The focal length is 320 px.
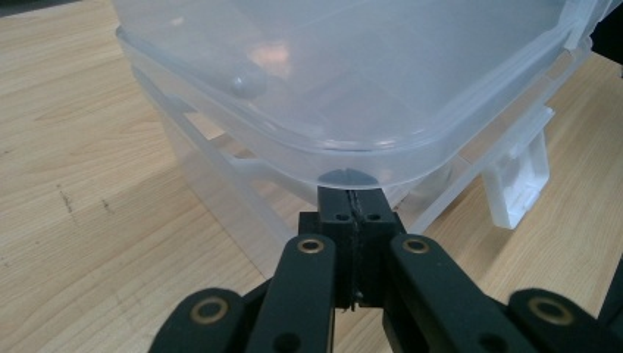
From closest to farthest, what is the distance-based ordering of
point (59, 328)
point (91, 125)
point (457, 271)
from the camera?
point (457, 271)
point (59, 328)
point (91, 125)

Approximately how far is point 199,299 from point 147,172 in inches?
8.90

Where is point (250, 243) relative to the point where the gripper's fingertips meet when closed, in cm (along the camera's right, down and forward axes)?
(-5.0, 3.7, 9.8)

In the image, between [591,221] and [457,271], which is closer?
[457,271]

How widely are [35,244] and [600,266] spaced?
41.4 centimetres

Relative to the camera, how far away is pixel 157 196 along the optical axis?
0.243 metres

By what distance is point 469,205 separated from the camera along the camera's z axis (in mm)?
273

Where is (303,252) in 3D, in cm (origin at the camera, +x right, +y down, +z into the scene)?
(-0.2, 1.7, 7.2)

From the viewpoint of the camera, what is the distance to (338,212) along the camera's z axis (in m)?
0.087

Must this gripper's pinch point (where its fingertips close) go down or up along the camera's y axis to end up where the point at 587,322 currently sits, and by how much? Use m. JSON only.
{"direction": "down", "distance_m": 0.016}

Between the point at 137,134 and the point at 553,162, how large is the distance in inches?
15.58

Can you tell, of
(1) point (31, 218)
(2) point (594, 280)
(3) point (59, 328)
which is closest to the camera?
(3) point (59, 328)

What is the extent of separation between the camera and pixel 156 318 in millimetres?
193

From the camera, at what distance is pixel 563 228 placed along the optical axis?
270 millimetres

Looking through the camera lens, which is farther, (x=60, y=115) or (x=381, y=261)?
(x=60, y=115)

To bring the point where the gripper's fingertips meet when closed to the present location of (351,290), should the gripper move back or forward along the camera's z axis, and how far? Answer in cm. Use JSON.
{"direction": "back", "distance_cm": 3.1}

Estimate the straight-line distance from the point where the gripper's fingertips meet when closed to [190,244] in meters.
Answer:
0.150

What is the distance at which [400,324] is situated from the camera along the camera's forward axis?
72 mm

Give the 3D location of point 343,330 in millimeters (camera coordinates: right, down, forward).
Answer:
(20, 97, 201)

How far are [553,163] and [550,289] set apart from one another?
140 mm

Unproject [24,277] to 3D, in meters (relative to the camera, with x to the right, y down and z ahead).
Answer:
(-0.180, 0.063, 0.198)

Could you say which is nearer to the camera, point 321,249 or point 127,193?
point 321,249

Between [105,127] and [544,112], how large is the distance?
0.336 m

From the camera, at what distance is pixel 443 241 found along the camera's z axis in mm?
248

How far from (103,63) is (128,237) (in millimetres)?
208

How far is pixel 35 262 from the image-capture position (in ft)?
0.668

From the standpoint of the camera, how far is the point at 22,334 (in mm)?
180
